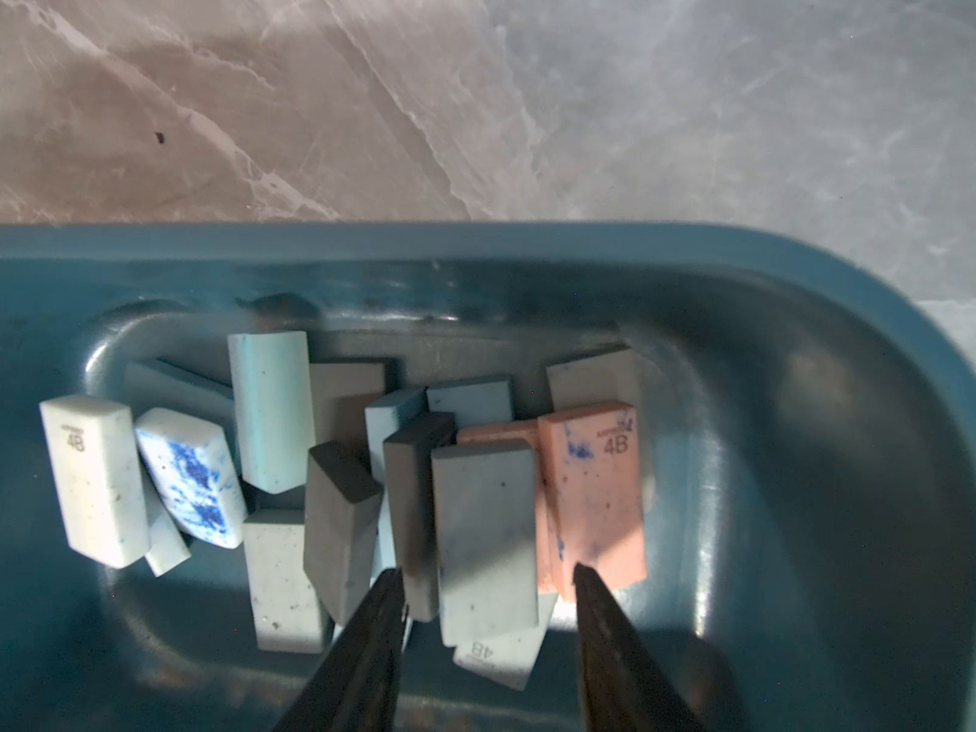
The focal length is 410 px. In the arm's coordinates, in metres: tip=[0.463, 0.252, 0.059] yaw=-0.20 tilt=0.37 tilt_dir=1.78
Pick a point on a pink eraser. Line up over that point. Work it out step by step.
Pink eraser: at (585, 435)
Going straight down, the gripper lands at: (496, 572)
Offset right in the picture ≈ 0.021 m
Offset up in the picture ≈ 0.032 m
Picture right, in the arm's axes = (cos(yaw), sin(yaw)) = (cos(-0.20), sin(-0.20)) = (0.980, -0.199)
Picture up, in the arm's axes = (-sin(yaw), cos(yaw)) = (0.199, 0.980)
Move = offset right * picture right + offset up * picture up = 0.021 * (0.980, -0.199) + 0.032 * (0.199, 0.980) = (0.027, 0.027) m
New position = tip + move = (0.463, 0.252) + (0.027, 0.027) = (0.490, 0.279) m
Length of the move = sqrt(0.027^2 + 0.027^2) = 0.038 m
Lined up already (within 0.02 m)? 0.038 >= 0.02, so no
